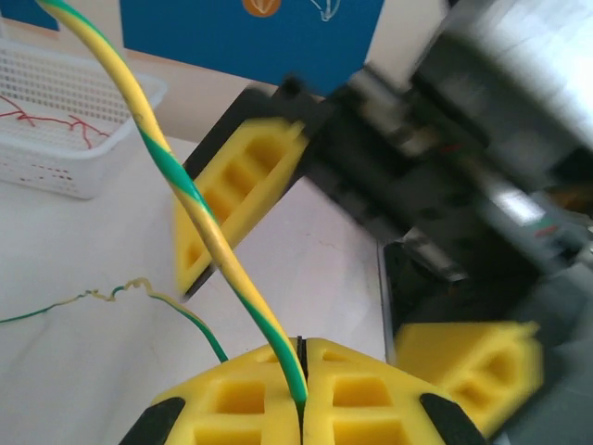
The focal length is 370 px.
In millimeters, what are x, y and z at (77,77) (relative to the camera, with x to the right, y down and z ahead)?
(-377, -248, 619)

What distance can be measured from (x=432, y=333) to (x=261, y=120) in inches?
4.00

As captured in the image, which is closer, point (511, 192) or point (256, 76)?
point (511, 192)

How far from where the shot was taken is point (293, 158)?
0.114 m

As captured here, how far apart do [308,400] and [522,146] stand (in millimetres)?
74

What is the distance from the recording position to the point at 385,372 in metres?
0.072

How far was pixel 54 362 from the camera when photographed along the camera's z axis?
1.149 ft

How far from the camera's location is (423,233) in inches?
5.53

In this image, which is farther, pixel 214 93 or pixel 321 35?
pixel 214 93

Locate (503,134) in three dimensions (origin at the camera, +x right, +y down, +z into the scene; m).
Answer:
(0.049, -0.021, 0.086)

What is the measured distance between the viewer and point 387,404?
6.4 centimetres

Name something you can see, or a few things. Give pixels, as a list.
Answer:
- green-yellow cable (189, 199)

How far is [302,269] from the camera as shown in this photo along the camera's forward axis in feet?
1.669

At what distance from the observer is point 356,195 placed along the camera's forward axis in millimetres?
151

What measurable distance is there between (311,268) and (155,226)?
0.227m

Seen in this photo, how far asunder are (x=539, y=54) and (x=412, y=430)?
7.1cm

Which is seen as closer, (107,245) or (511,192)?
(511,192)

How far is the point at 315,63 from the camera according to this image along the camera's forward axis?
622 millimetres
